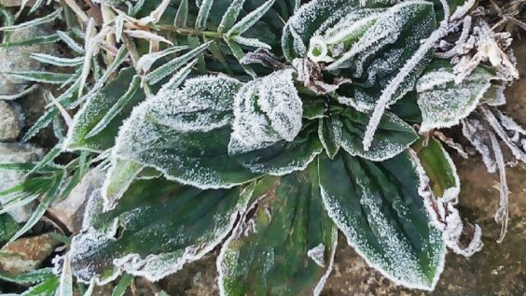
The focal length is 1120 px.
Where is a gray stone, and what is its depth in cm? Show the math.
Position in the image: (77, 201)
Opposite edges: (62, 222), (99, 170)
Size in pixels = sqrt((99 - 62)**2 + (222 - 170)**2) = 64 px
Real size ~ 2.7 cm
Distance from the camera = focal length * real size / size in pixels = 1120 * 2.7 / 64 = 47.2 cm
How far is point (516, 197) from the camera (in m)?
0.42
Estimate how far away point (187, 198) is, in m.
0.43
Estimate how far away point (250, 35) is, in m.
0.43
